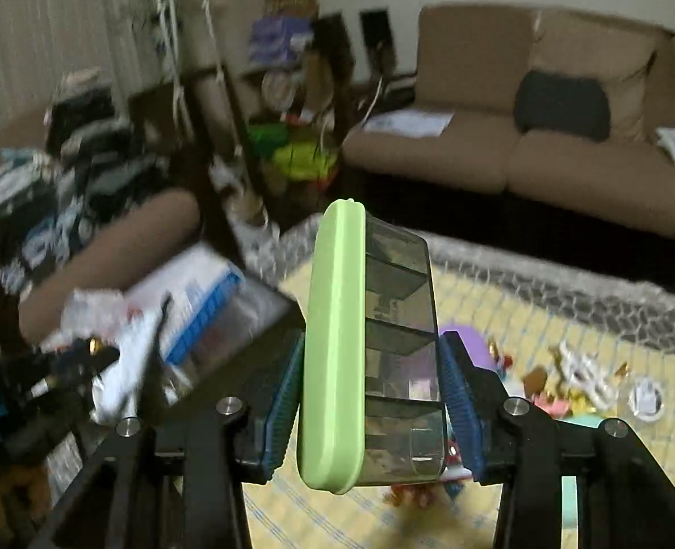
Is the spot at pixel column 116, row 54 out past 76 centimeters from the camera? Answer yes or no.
Yes.
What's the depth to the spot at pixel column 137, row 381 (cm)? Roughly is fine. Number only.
33
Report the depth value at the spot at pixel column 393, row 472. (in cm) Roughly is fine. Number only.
9
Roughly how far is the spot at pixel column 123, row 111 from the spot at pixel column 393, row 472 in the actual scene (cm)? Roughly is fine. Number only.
173
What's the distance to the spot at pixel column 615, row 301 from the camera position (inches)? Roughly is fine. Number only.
17
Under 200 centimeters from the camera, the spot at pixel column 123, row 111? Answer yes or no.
Yes.
